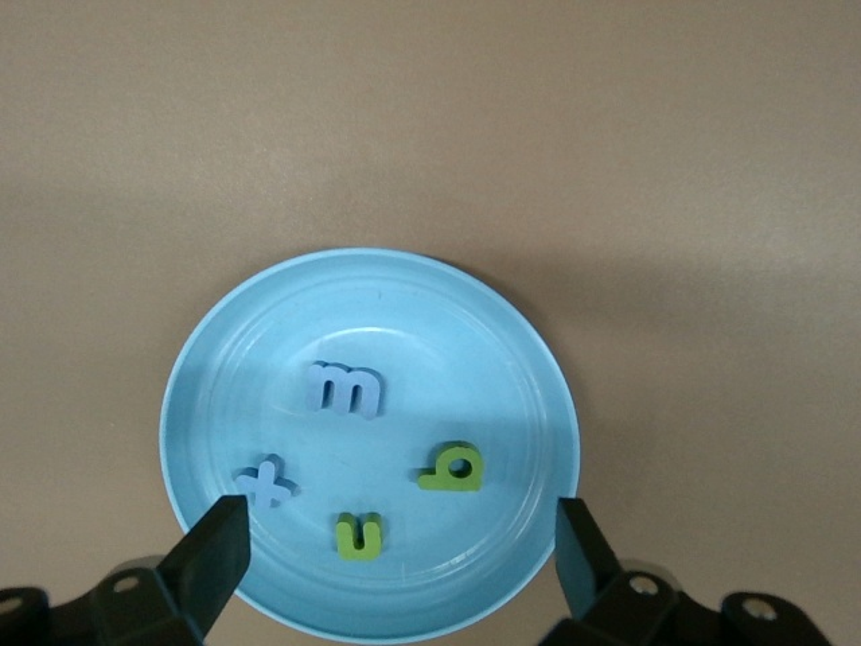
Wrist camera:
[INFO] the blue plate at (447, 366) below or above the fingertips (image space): above
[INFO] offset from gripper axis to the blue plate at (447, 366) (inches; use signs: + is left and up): [-0.6, 1.4]
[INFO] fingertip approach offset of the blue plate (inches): 3.9
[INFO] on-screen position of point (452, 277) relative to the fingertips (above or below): above
